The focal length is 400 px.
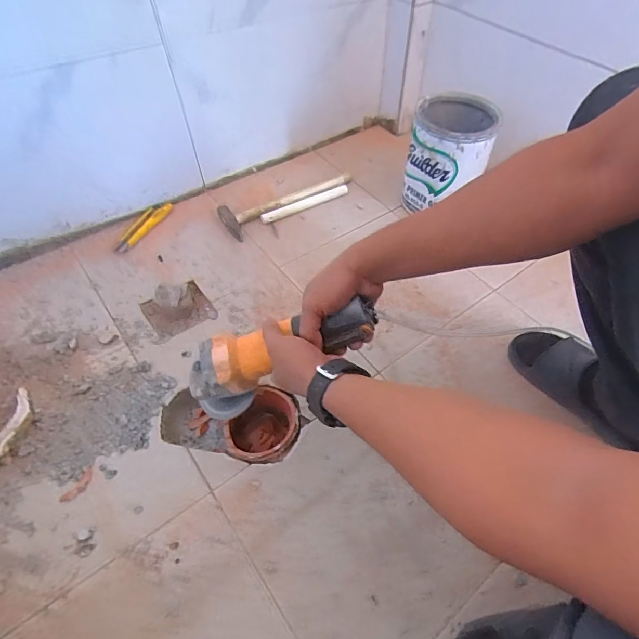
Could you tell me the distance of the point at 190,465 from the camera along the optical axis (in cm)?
57.2

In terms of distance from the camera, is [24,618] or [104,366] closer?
[24,618]

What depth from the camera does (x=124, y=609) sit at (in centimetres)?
47.2

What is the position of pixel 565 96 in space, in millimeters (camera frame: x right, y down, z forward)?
(497, -446, 774)

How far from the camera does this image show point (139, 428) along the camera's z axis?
612 millimetres

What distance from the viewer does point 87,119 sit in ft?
2.694

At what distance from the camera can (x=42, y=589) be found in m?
0.494

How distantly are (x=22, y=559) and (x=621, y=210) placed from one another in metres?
0.744

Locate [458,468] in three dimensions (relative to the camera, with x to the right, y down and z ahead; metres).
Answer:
(0.088, 0.094, 0.242)

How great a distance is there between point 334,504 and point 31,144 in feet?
2.704

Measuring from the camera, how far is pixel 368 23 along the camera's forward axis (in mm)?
916

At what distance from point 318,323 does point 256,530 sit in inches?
11.14

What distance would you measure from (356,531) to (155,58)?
866 millimetres

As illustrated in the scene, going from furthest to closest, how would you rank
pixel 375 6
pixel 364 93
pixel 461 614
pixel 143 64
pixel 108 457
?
pixel 364 93
pixel 375 6
pixel 143 64
pixel 108 457
pixel 461 614

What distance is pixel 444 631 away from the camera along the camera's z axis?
442 millimetres

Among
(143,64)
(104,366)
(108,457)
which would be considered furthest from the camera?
(143,64)

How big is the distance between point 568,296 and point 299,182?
26.63 inches

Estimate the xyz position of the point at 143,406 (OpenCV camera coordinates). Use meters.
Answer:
(-0.261, 0.133, 0.633)

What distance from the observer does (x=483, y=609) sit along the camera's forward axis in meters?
0.456

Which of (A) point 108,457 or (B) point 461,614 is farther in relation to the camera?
(A) point 108,457

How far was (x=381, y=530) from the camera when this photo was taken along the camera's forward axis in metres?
0.507

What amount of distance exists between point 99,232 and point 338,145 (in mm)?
613

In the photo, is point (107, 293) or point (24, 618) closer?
point (24, 618)
